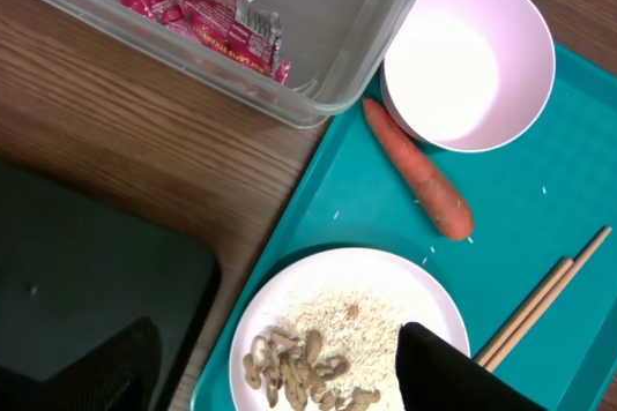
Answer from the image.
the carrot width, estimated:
22 millimeters.
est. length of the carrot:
123 millimeters.
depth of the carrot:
278 millimeters.
